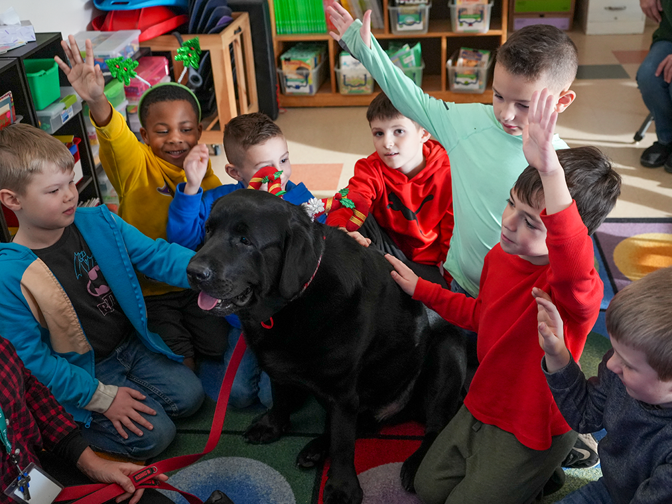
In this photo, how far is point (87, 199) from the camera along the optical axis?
292cm

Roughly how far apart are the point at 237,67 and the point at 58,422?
9.24ft

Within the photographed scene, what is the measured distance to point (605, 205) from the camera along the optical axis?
132 centimetres

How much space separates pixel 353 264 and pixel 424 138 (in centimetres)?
77

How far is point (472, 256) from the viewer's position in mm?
1850

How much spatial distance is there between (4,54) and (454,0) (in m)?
2.95

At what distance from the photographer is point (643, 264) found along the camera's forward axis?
8.22ft

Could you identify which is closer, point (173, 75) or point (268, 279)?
point (268, 279)

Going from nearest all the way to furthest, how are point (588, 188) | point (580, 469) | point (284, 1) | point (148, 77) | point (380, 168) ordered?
point (588, 188), point (580, 469), point (380, 168), point (148, 77), point (284, 1)

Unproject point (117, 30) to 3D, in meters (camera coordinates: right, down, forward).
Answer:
(-1.21, -1.23, 3.41)

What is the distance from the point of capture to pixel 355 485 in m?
1.62

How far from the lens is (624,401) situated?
1.17m

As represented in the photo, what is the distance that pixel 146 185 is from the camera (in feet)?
6.86

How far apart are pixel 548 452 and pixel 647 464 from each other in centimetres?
33

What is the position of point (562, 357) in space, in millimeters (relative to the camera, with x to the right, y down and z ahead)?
(443, 207, 1197)

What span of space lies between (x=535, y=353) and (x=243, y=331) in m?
0.73

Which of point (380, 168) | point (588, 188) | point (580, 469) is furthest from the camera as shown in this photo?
point (380, 168)

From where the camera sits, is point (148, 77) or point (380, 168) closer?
point (380, 168)

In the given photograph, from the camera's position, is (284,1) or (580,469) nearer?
(580,469)

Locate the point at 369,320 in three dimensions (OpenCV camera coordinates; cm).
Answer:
(9, 18, 159)

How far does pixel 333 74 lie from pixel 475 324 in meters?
3.18

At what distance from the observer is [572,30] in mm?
5631

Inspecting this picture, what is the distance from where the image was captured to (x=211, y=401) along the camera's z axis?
6.59ft
